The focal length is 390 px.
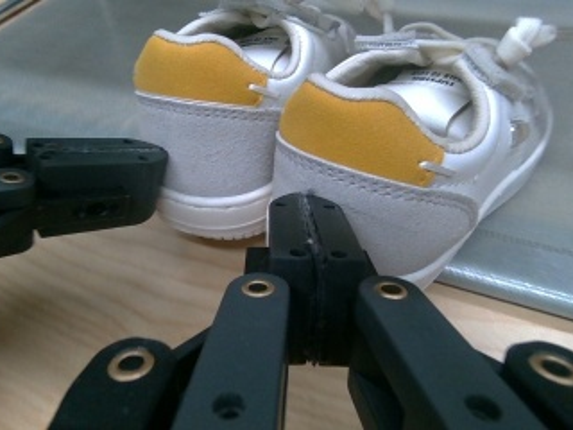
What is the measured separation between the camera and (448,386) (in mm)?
51

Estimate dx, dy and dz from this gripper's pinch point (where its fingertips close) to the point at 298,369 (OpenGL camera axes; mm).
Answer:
(0, -44, -18)

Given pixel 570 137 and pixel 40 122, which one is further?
pixel 40 122

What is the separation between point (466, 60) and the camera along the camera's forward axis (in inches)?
4.07

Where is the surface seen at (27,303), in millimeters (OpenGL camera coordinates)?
(-105, -36, -152)

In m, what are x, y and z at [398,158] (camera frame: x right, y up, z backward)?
(0.026, 0.013, -0.092)

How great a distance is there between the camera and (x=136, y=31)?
0.28 metres

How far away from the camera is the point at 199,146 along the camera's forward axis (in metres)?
0.12

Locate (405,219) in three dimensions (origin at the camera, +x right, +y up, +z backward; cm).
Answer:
(3.0, -0.1, -10.0)

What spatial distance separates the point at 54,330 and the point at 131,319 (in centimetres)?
3.0

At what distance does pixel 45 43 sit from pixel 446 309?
0.33m

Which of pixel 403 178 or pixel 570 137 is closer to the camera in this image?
pixel 403 178

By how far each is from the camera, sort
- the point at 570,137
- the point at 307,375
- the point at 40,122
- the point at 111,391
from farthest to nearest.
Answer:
the point at 40,122
the point at 570,137
the point at 307,375
the point at 111,391

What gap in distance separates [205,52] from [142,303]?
0.10 m

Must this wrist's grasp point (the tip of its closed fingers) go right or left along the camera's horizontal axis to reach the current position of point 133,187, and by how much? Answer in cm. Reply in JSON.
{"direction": "left", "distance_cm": 5.0}

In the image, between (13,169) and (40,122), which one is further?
(40,122)

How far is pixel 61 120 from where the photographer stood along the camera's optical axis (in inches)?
8.82

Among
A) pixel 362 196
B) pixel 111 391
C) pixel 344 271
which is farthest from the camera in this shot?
pixel 362 196

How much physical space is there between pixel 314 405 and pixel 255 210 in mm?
67

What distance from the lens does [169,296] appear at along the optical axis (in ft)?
0.49

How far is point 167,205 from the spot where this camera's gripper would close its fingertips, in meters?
0.05

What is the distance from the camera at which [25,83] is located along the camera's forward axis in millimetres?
252

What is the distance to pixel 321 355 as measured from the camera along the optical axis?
0.268 ft

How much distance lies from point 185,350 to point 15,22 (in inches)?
14.87

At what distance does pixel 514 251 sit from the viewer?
0.492ft

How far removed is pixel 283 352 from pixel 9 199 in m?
0.08

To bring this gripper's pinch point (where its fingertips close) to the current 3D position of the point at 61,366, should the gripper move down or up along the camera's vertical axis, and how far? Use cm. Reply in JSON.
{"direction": "down", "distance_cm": 4.6}
